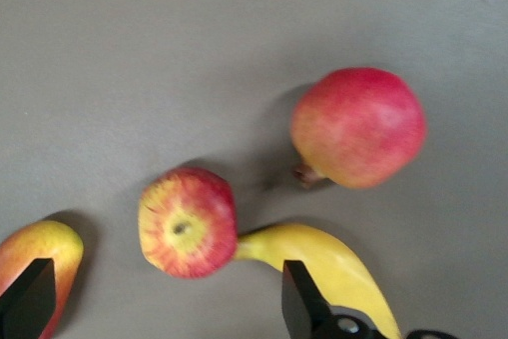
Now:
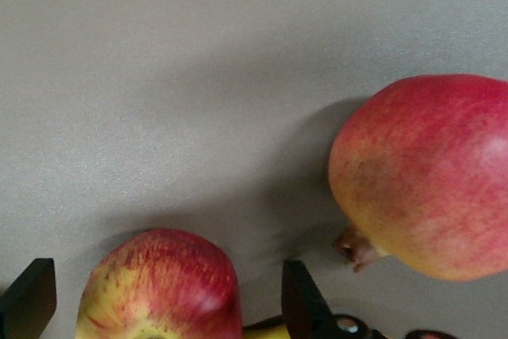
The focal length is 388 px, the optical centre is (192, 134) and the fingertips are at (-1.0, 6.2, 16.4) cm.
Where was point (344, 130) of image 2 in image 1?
[298, 101]
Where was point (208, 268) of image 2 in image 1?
[216, 182]
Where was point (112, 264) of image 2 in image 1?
[157, 181]
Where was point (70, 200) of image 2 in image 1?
[123, 151]
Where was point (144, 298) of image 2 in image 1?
[179, 195]
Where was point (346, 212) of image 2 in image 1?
[297, 149]
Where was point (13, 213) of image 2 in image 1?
[84, 160]
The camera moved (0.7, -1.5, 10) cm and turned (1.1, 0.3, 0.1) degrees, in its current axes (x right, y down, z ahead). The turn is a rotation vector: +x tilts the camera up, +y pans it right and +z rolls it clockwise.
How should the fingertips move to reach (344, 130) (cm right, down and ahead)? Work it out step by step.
Match in image 1: (298, 101)
Lens distortion: small
Corrected for the turn = (298, 101) rotated by (-1.1, -0.3, -0.1) degrees = (296, 108)
Parallax in x = 296 - 344 = -48 px
Pixels from centre = 296 - 192 = 104 px
Depth = (focal length * move right - pixels from centre * move ahead) / parallax = (388 * 0.7 - 104 * 10) / (-48) = (271.6 - 1040) / (-48) = -768.4 / (-48) = 16.0 cm
Right of the camera = (x - centre x) * depth / focal length = (344 - 192) * 16.0 / 388 = 6.3 cm
Down from the camera = (y - centre y) * depth / focal length = (130 - 134) * 16.0 / 388 = -0.2 cm
Offset = (right, down, depth) - fingertips = (6.3, -0.2, 16.0) - (-1.0, 6.2, 16.4) = (7.3, -6.4, -0.4) cm
Would closing now pinch that exact spot? no
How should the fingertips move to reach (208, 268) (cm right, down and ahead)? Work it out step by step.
Match in image 1: (216, 182)
Lens distortion: small
Corrected for the turn = (216, 182) rotated by (-1.1, -0.3, -0.1) degrees = (214, 190)
Parallax in y = 190 - 268 = -78 px
Pixels from centre = 190 - 134 = 56 px
Depth = (focal length * move down - pixels from centre * move ahead) / parallax = (388 * (-1.5) - 56 * 10) / (-78) = (-582 - 560) / (-78) = -1142 / (-78) = 14.6 cm
Right of the camera = (x - centre x) * depth / focal length = (208 - 192) * 14.6 / 388 = 0.6 cm
Down from the camera = (y - centre y) * depth / focal length = (268 - 134) * 14.6 / 388 = 5.0 cm
Offset = (right, down, depth) - fingertips = (0.6, 5.0, 14.6) - (-1.0, 6.2, 16.4) = (1.6, -1.2, -1.8) cm
Would closing now pinch that exact spot? maybe
